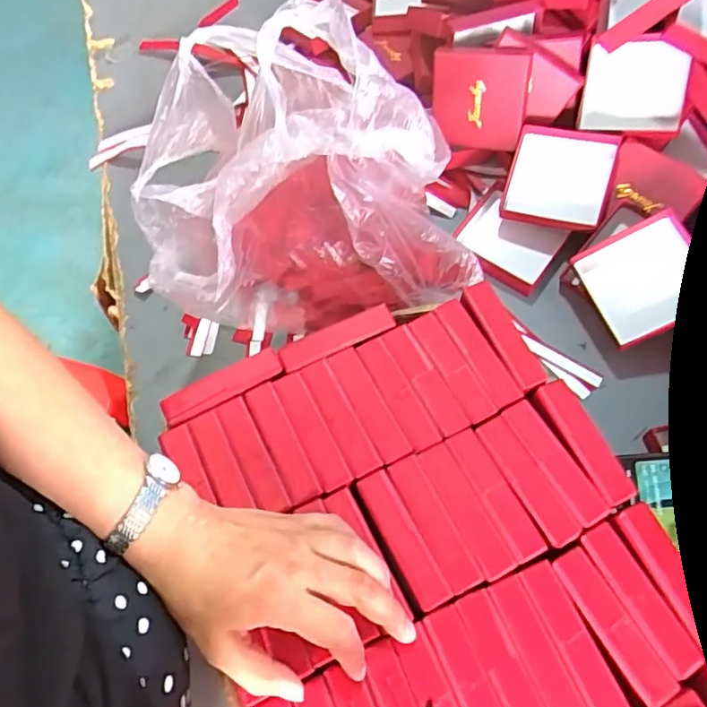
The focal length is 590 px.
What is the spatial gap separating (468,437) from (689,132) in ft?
1.391

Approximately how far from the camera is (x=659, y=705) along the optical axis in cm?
33.4

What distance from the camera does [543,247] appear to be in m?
0.589

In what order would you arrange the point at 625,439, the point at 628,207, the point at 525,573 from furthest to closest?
1. the point at 628,207
2. the point at 625,439
3. the point at 525,573

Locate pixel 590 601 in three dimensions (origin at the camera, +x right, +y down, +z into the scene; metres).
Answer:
(0.143, 0.150, 0.359)

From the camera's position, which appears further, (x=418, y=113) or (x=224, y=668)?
(x=418, y=113)

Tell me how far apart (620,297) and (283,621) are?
39.2 cm

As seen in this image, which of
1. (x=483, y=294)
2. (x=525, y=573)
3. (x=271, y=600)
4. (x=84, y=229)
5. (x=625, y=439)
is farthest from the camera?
(x=84, y=229)

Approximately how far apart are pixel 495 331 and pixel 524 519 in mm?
136

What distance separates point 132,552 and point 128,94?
2.108 ft

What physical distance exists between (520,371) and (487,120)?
0.974ft

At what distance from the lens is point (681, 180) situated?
1.819 feet

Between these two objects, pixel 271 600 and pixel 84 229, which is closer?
pixel 271 600

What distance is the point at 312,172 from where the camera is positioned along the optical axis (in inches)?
17.30

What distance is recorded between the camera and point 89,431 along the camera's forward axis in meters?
0.321

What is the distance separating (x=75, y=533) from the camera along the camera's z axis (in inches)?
12.53

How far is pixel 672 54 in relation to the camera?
0.535 metres

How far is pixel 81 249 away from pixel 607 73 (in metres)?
1.372

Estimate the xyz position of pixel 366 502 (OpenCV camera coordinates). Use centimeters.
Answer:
(0.9, 9.9, 39.5)

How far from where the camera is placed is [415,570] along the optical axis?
37.5 centimetres

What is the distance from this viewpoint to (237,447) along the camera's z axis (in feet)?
1.364

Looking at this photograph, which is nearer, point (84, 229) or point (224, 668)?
point (224, 668)

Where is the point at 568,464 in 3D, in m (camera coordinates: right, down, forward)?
(0.144, 0.074, 0.397)
